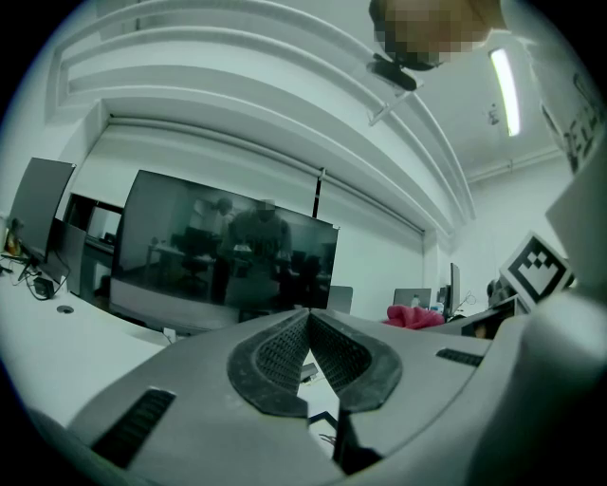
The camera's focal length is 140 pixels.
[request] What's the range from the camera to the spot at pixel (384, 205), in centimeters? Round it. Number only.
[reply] 126
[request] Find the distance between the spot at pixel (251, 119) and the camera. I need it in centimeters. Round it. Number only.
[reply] 62
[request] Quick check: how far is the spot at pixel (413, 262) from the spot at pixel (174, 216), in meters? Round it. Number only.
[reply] 2.04
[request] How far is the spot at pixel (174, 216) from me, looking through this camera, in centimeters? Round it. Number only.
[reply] 26
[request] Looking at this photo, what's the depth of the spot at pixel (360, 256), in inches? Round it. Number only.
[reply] 42
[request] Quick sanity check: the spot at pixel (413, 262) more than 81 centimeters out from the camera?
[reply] yes
